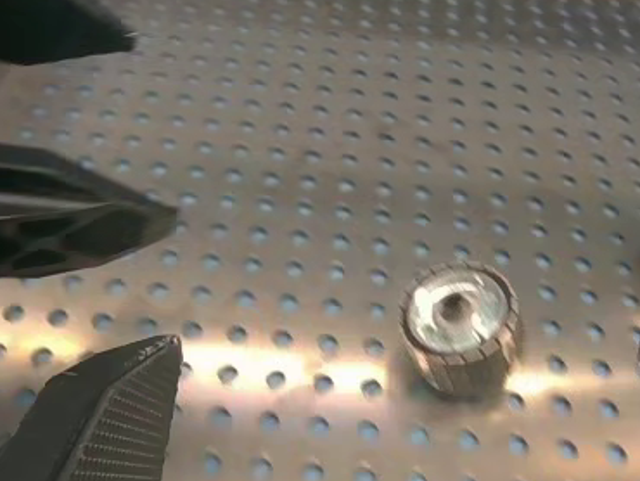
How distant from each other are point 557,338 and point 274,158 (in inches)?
5.75

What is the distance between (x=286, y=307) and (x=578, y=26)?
26.7cm

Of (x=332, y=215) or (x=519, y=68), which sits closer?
(x=332, y=215)

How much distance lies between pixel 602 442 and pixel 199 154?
0.669 feet

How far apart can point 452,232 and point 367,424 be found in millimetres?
97

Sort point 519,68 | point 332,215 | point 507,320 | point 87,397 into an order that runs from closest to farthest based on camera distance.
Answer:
point 87,397
point 507,320
point 332,215
point 519,68

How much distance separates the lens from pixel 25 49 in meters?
0.190

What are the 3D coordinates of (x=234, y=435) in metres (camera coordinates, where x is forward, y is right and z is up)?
(0.222, -0.028, -0.064)

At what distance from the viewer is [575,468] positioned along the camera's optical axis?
8.57 inches

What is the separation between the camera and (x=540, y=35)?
0.397 meters

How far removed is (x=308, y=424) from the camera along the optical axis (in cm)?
22.5

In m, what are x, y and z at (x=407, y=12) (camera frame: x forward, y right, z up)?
(0.402, 0.051, 0.131)

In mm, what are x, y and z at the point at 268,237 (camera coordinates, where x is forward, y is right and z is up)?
(282, -21, 1)

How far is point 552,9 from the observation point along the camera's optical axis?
415 millimetres

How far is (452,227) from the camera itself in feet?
0.951

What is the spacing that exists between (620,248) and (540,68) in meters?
0.132

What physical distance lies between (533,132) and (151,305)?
0.203 meters

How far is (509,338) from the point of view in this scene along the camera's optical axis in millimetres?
214

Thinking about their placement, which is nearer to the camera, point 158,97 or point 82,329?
point 82,329

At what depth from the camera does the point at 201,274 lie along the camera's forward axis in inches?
10.49

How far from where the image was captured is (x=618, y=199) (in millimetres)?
307

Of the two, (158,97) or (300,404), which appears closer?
(300,404)

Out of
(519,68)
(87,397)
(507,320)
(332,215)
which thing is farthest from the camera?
(519,68)
